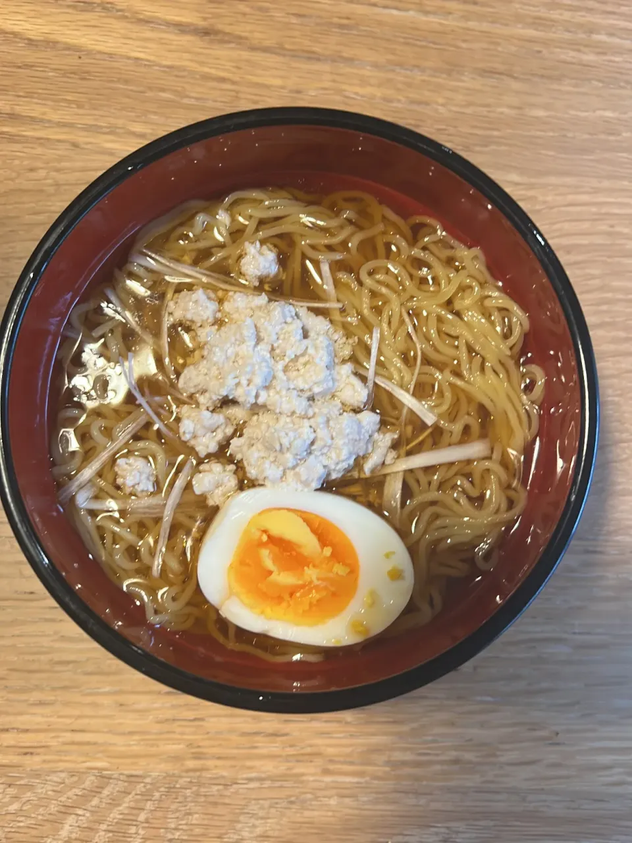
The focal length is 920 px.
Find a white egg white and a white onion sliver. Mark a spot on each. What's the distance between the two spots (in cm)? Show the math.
White egg white: at (355, 529), depth ≈ 23.6 cm
White onion sliver: at (170, 514), depth ≈ 24.4 cm
Offset across the image ≈ 4.9 cm
Depth offset = 24.4 − 23.6 = 0.8 cm
Distance = √(offset across the image² + depth offset²) = √(4.9² + 0.8²) = 5.0 cm
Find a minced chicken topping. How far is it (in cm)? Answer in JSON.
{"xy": [272, 394], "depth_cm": 23.4}
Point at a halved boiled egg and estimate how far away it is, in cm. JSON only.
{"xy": [305, 568], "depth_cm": 23.4}
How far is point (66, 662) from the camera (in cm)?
23.1
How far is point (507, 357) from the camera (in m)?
0.250
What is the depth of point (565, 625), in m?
0.238
